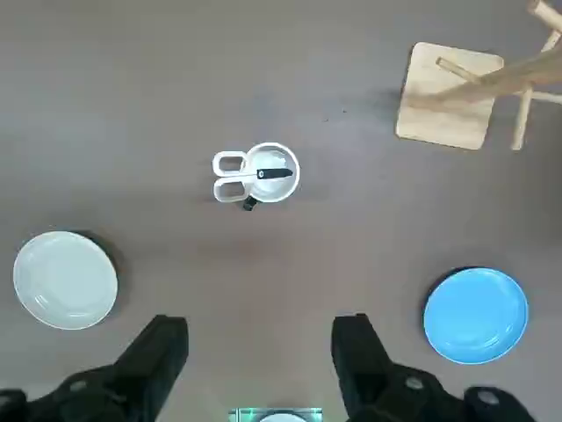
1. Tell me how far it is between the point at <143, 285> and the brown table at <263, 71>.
46.9cm
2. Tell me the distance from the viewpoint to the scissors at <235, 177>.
55.7cm
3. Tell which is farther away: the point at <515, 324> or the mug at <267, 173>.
the point at <515, 324>
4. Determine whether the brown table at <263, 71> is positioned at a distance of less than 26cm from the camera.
no
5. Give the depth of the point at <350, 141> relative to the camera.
61.7cm
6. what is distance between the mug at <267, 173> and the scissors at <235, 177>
5.2cm
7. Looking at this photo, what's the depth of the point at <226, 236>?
65.3cm
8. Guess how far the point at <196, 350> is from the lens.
69.8cm
